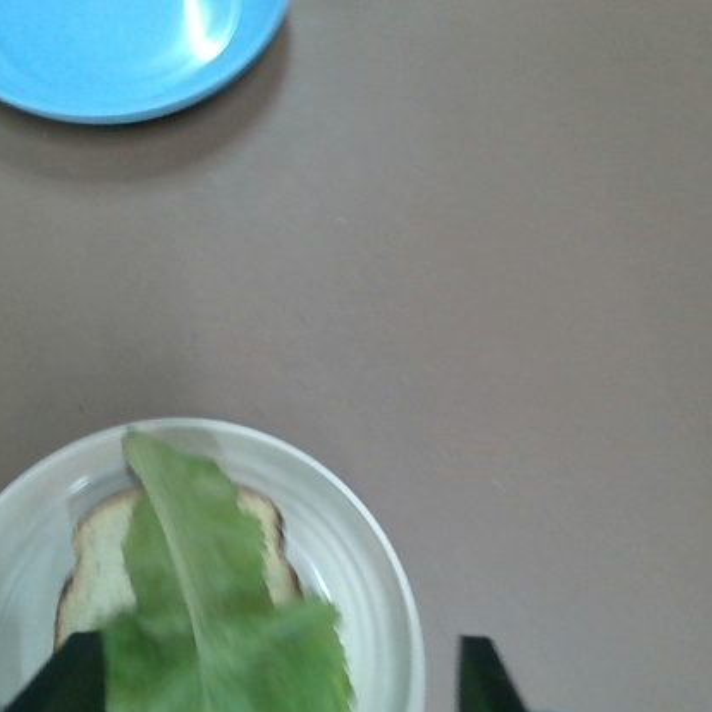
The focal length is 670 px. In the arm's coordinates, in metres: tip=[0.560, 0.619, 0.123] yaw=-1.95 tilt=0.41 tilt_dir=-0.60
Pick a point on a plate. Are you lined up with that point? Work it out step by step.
Plate: pixel (83, 61)
Spot straight below the gripper: (280, 644)
Offset right in the picture: about -0.107 m
Offset up in the picture: about 0.299 m
Picture right, in the arm's axes = (cos(yaw), sin(yaw)) = (cos(-1.95), sin(-1.95)) = (-0.370, -0.929)
Picture up, in the arm's axes = (-sin(yaw), cos(yaw)) = (0.929, -0.370)
Move = offset right * picture right + offset up * picture up = -0.107 * (-0.370, -0.929) + 0.299 * (0.929, -0.370) = (0.317, -0.011) m
Target = tip + move = (0.560, 0.619) + (0.317, -0.011) = (0.877, 0.608) m
Distance to move = sqrt(0.317^2 + (-0.011)^2) = 0.317 m
Lined up (within 0.02 m)? 0.317 >= 0.02, so no
